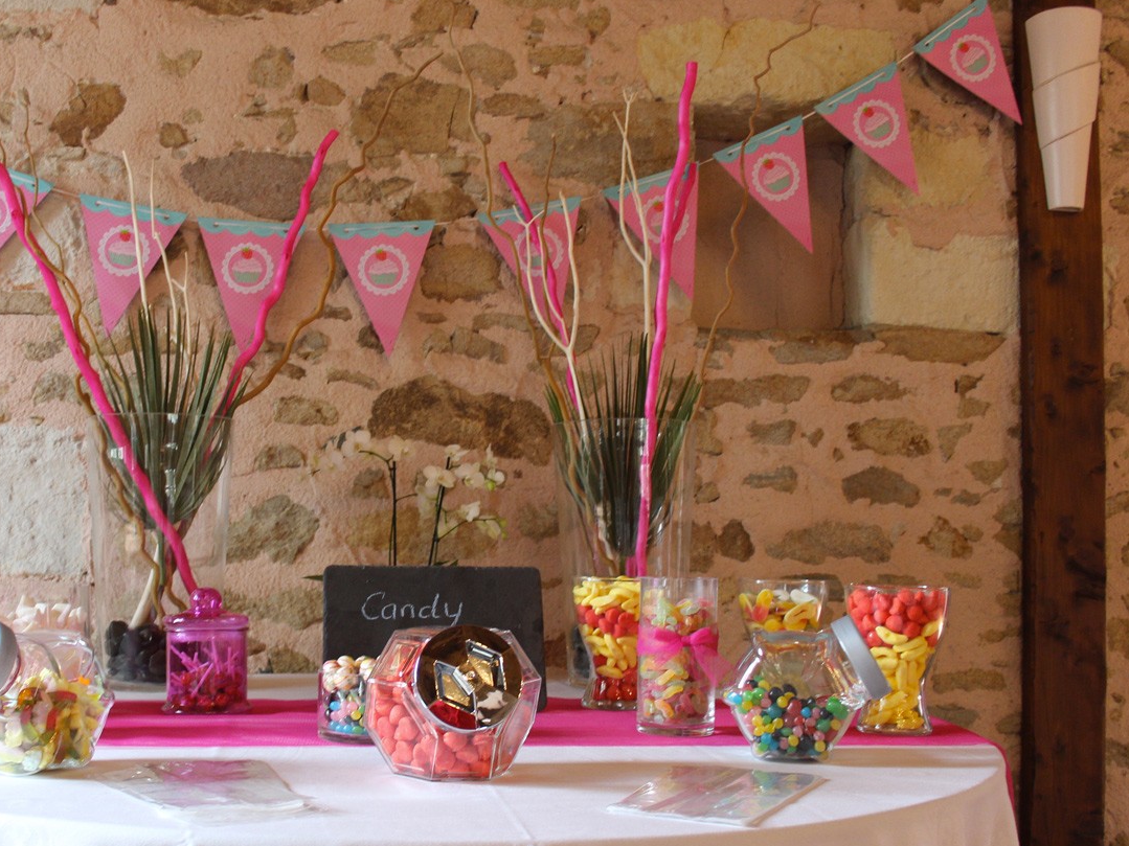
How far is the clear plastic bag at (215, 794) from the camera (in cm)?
104.5
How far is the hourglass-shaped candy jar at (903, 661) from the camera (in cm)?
143.9
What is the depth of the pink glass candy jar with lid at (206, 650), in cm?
151.6
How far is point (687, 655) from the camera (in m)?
1.37
